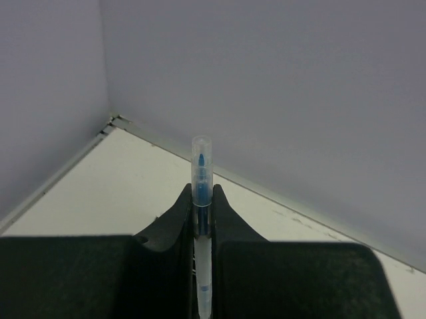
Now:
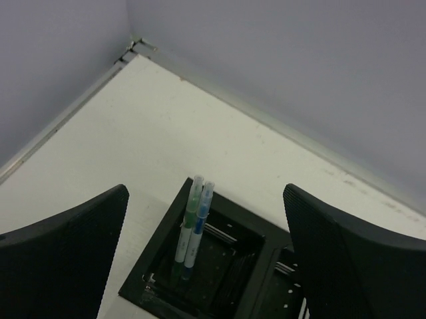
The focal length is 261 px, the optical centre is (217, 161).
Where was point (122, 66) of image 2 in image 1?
[103, 137]
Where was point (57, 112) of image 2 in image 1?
[45, 178]
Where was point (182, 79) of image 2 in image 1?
[153, 145]
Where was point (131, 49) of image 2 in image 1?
[110, 123]
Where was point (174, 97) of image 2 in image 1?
[146, 160]
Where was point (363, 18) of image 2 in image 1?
[279, 97]
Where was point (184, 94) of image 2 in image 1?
[155, 157]
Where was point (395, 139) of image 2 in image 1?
[324, 180]
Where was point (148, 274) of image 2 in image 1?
moved
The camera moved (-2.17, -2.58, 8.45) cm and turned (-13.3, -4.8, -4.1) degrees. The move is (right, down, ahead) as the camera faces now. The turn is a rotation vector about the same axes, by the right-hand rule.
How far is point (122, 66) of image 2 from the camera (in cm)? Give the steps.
Match in image 1: (103, 137)
Lens distortion: small
With the camera's turn undone = (103, 137) rotated by (13.3, 4.8, 4.1) degrees = (127, 68)
Shift in x = 127 - 122 = 5 px, too small to triangulate
Depth ≈ 46.1 cm
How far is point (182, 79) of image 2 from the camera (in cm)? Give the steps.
Match in image 1: (153, 145)
Lens distortion: small
With the camera's turn undone = (153, 145) rotated by (13.3, 4.8, 4.1) degrees = (177, 79)
Shift in x = 177 - 182 = -5 px, too small to triangulate
Depth ≈ 45.5 cm
